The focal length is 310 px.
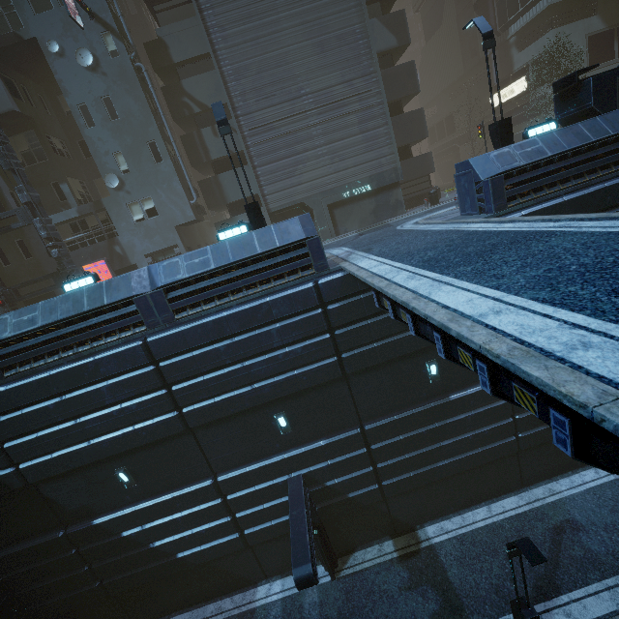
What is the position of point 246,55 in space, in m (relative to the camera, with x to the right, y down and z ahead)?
(-3.64, -14.59, 17.78)

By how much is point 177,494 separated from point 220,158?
20459 millimetres

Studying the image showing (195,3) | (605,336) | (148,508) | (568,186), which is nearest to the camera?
(605,336)

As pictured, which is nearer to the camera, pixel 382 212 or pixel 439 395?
pixel 439 395

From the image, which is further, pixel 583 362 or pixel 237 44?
pixel 237 44

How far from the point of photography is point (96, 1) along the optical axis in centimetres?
1762

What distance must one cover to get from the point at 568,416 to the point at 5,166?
85.0ft

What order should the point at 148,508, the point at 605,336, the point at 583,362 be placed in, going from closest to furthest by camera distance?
the point at 583,362 → the point at 605,336 → the point at 148,508

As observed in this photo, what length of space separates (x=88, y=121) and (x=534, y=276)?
25.0 m

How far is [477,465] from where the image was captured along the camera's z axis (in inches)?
508

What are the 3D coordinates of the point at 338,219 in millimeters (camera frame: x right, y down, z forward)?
(1990, -6099, 20875)

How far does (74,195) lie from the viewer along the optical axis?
21547 mm

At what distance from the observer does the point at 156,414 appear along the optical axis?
10.8 m

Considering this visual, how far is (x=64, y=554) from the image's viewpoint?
470 inches

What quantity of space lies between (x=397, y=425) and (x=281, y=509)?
18.9 ft

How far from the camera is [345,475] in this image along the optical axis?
1244cm

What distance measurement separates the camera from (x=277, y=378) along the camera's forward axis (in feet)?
36.1

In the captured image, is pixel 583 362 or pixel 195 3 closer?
pixel 583 362

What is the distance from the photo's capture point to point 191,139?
2119 cm

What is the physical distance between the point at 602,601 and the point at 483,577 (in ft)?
11.0

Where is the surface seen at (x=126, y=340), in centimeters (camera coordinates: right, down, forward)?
(-621, 106, 1048)

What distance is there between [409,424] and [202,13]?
23528 mm

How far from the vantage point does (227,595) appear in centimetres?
1349
